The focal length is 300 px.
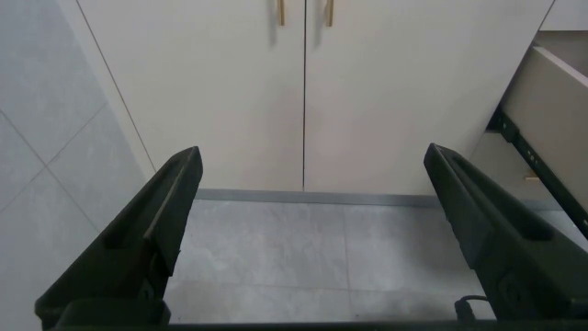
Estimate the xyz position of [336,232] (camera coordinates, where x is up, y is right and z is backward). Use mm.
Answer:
(-195, 136, -926)

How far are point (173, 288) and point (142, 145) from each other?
0.390 meters

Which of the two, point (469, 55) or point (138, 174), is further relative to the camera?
point (138, 174)

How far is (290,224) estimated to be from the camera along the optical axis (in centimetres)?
95.1

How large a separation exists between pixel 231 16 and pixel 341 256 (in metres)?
0.670

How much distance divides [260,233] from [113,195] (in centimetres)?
41.8

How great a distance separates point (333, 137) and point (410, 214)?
42.5 centimetres

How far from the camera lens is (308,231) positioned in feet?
3.056

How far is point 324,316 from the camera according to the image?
0.732 metres

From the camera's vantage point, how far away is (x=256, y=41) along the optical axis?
1.897ft

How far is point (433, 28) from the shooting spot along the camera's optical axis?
1.766 feet

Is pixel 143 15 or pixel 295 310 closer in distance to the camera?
pixel 143 15

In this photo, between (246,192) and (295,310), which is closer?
(295,310)

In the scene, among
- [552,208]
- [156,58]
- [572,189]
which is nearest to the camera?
[572,189]

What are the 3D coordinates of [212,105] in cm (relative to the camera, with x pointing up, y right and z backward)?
(14.8, -18.6, -69.1)

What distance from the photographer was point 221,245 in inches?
35.31

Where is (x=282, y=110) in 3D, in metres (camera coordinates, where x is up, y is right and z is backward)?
(0.135, -0.024, -0.690)

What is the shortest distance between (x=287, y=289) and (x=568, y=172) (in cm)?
64.5

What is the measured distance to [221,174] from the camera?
0.854 m

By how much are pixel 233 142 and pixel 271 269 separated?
0.370 meters

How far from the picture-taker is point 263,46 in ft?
1.919

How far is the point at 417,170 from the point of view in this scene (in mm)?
796

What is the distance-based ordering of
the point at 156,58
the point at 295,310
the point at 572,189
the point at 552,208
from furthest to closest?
1. the point at 552,208
2. the point at 295,310
3. the point at 156,58
4. the point at 572,189
